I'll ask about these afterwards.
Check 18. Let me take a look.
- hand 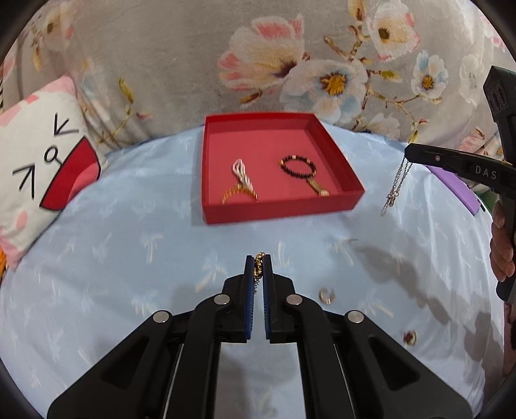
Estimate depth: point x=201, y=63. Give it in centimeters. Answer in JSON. {"value_cm": 31.3}
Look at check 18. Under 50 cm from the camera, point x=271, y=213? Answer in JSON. {"value": true}
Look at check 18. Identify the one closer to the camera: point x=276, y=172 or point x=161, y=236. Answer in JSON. {"value": "point x=161, y=236"}
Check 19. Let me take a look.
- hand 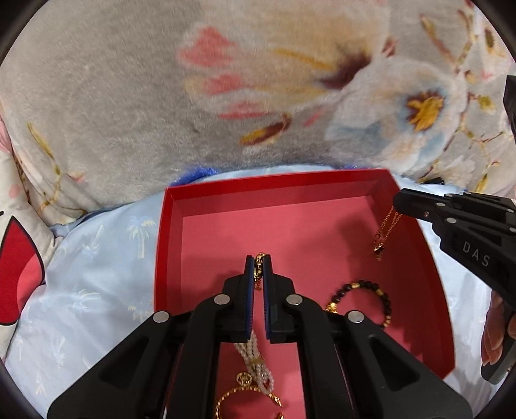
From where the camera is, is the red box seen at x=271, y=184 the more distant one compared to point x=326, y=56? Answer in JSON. {"value": true}
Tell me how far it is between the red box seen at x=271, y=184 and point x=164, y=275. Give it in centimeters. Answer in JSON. {"value_cm": 12.6}
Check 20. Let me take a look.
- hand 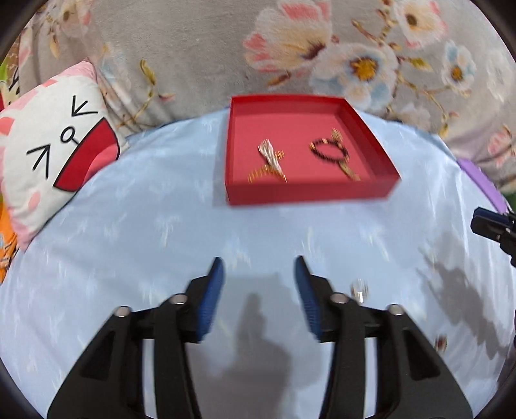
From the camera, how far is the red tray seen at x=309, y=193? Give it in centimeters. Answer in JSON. {"value_cm": 24.1}
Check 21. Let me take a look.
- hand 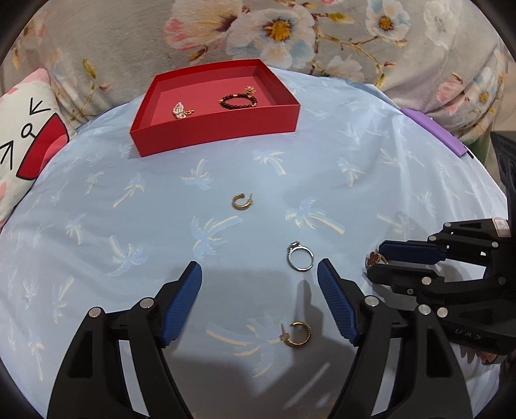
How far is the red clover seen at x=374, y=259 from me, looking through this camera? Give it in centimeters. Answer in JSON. {"value_cm": 13.3}
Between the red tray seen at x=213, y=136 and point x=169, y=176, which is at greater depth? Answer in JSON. {"value": "red tray seen at x=213, y=136"}
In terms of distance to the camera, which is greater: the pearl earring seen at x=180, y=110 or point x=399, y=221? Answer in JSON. {"value": "pearl earring seen at x=180, y=110"}
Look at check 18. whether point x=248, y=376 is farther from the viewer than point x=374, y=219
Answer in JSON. {"value": false}
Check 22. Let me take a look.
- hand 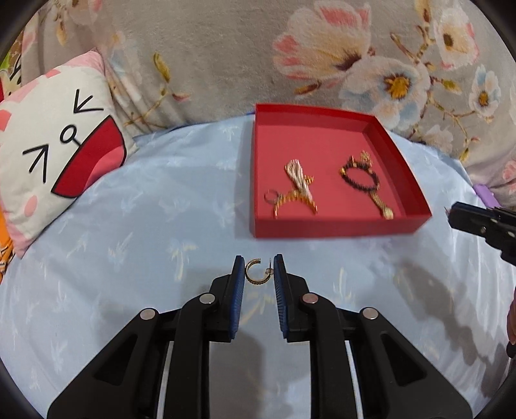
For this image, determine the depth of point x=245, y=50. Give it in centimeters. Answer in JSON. {"value_cm": 27.0}
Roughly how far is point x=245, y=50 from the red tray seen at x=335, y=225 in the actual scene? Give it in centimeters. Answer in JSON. {"value_cm": 32.7}
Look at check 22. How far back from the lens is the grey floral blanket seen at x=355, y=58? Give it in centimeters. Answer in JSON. {"value_cm": 25.3}
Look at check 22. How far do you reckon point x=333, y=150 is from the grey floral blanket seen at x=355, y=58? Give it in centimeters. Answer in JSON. {"value_cm": 19.1}
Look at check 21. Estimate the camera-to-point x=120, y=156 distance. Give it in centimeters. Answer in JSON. {"value_cm": 25.4}
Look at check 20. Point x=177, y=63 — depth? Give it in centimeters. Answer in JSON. {"value_cm": 30.8}
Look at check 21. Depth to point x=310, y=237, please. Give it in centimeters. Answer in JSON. {"value_cm": 15.9}
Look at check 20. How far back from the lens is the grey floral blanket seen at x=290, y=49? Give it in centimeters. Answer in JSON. {"value_cm": 29.5}
